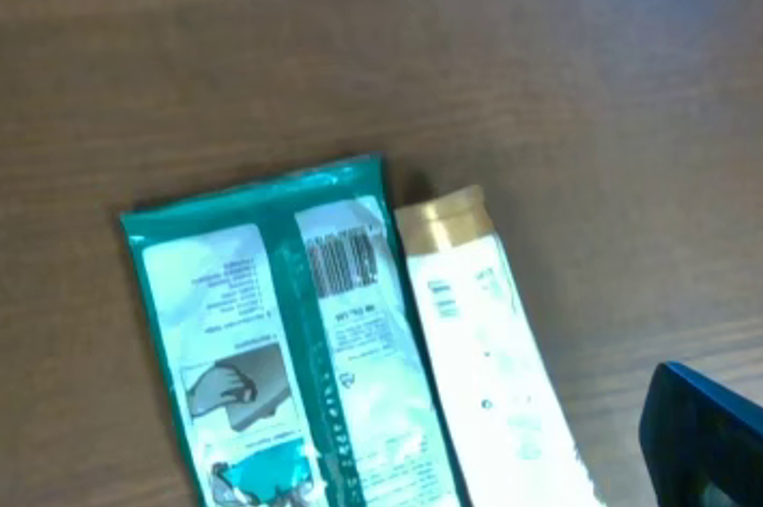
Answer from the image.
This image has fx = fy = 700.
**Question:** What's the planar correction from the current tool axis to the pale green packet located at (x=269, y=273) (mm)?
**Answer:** left by 18 millimetres, down by 140 millimetres

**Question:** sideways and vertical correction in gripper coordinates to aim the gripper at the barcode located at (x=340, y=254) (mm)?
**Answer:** right by 19 millimetres, down by 137 millimetres

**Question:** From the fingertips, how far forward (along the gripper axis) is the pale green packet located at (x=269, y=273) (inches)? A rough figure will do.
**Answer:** around 9 inches

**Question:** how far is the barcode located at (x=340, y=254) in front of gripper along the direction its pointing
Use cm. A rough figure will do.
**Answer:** around 24 centimetres

